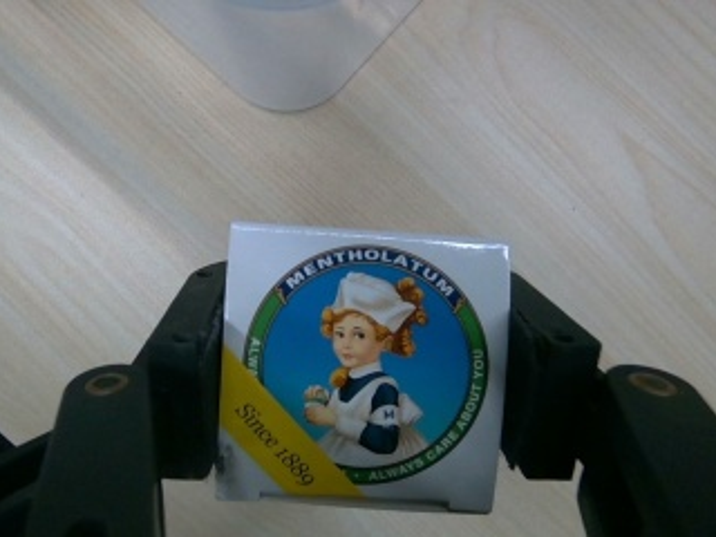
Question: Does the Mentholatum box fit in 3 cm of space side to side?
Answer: no

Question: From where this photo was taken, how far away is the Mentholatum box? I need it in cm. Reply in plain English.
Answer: Roughly 8.0 cm from the viewpoint.

